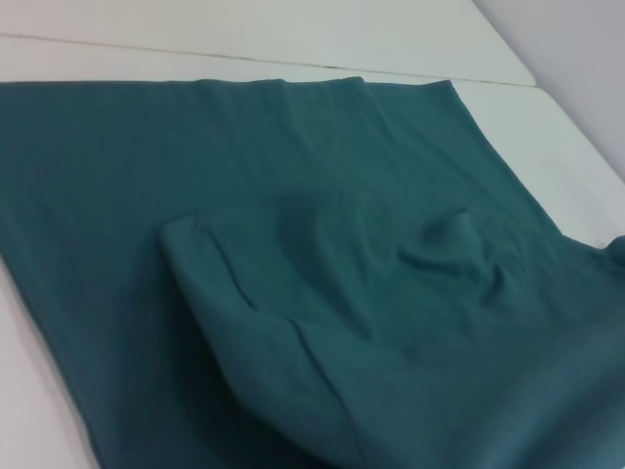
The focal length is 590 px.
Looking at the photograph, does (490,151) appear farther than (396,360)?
Yes

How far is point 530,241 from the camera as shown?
0.56 metres

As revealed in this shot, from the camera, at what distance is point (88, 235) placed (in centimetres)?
31.3

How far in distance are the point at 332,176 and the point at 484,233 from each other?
0.15m

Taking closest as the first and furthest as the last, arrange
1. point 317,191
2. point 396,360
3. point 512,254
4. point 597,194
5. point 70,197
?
point 70,197
point 396,360
point 317,191
point 512,254
point 597,194

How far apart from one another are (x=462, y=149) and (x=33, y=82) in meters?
0.40

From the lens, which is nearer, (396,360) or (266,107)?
(396,360)

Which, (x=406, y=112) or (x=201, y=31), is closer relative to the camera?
(x=201, y=31)

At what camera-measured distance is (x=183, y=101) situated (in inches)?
16.54

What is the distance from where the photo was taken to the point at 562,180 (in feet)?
2.34

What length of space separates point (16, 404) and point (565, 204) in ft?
1.97

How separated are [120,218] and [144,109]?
96 millimetres

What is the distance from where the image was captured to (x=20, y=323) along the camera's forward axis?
273 millimetres

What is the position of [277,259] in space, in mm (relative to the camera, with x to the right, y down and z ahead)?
(-18, 13, 376)

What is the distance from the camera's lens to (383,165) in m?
0.51

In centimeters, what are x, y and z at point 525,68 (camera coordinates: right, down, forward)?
(32.6, -25.2, 89.3)

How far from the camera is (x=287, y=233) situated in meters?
0.39

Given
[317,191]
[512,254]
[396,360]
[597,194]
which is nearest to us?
[396,360]

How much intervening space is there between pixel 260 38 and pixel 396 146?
0.507 feet

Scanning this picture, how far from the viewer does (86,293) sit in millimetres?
294

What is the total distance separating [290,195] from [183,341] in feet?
0.50

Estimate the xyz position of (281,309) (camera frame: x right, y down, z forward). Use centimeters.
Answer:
(-1.4, 4.2, 35.0)

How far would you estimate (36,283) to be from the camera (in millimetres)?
285
